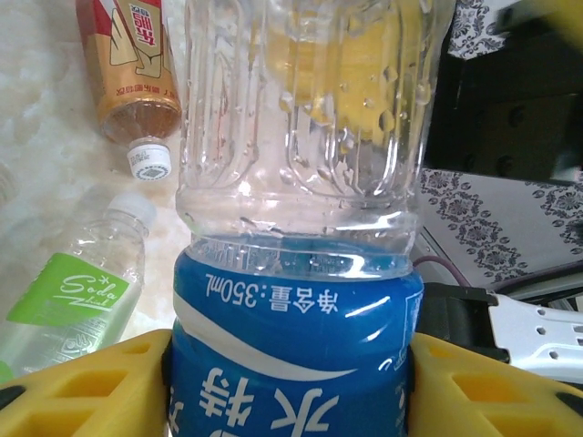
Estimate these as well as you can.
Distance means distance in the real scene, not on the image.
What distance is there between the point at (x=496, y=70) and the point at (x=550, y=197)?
About 19.7in, straight-line.
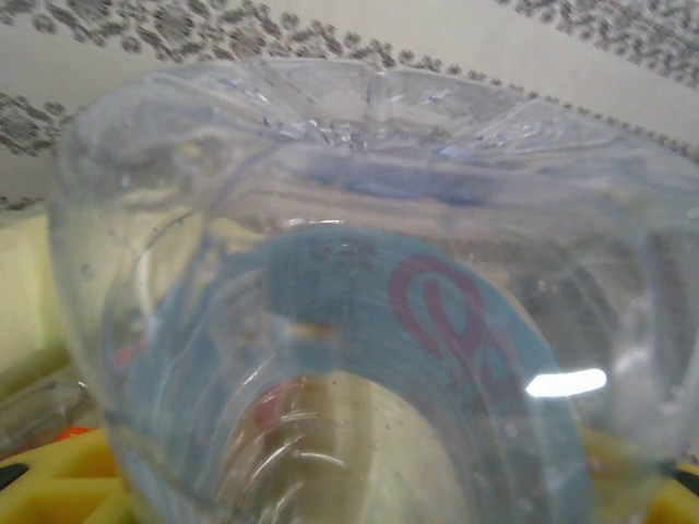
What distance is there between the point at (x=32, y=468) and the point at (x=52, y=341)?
About 13.2in, straight-line.
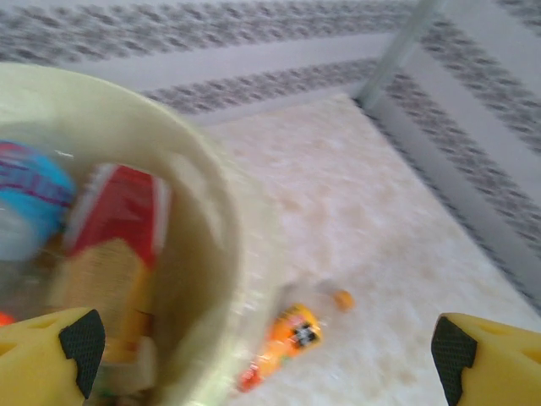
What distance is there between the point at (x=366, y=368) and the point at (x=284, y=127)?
About 18.7in, straight-line.
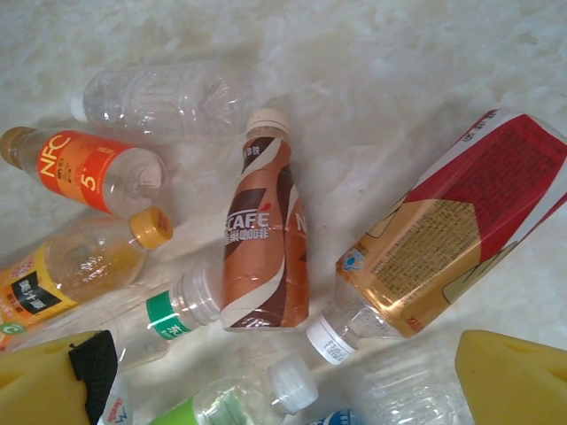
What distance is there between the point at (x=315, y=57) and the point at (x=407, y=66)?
About 3.0in, straight-line.
